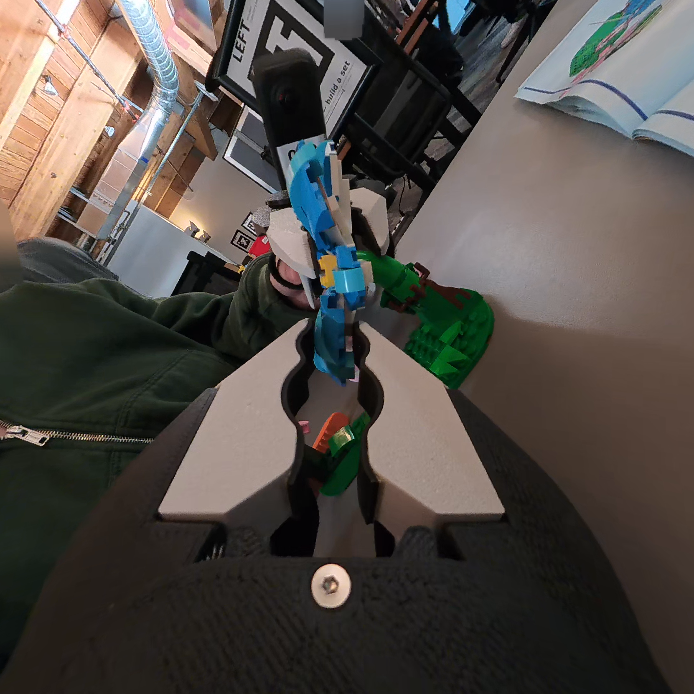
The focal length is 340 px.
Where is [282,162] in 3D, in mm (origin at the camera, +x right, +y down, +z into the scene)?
(-52, -145, 266)

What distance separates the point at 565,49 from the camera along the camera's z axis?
0.857ft

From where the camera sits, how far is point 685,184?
12.9cm

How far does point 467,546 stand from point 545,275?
0.142 meters

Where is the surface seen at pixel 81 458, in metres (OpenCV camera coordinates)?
(-0.231, 0.097, 0.280)

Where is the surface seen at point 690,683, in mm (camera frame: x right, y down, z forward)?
(68, 67, 69)

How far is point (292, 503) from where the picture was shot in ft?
0.240

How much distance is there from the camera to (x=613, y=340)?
0.391 feet

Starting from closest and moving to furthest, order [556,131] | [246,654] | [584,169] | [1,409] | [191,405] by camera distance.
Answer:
1. [246,654]
2. [191,405]
3. [584,169]
4. [556,131]
5. [1,409]

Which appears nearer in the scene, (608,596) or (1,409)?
(608,596)

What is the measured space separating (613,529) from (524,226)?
159mm

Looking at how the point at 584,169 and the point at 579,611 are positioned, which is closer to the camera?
the point at 579,611

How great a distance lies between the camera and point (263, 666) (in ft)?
0.136

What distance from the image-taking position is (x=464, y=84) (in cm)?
352.2

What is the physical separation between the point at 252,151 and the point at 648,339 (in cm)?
166.4

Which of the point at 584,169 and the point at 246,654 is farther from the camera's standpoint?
the point at 584,169

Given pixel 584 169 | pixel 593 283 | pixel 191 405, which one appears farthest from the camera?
pixel 584 169

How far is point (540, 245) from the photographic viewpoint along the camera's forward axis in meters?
0.176

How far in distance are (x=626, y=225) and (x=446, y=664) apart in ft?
0.539

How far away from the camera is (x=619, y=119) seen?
0.160 metres

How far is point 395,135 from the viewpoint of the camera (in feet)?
6.088

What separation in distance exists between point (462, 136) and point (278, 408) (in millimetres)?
2820

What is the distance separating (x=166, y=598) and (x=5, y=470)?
33.2 cm
